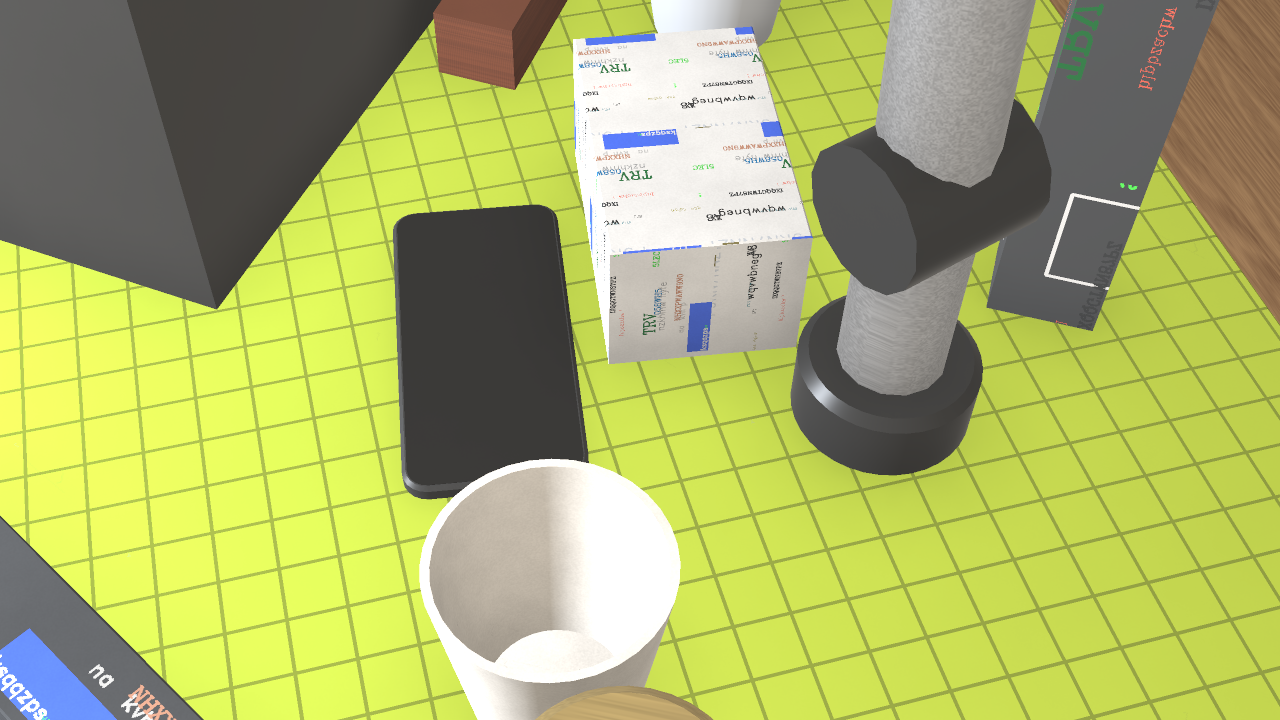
The distance from the camera to the spot at <447, 56> is 736 millimeters.
The segment joining the spot at <406, 668> and the box located at <688, 195> has a length of 209 millimeters.
The distance of the phone located at <483, 346> from the cup located at <548, 584> is about 130 millimeters.
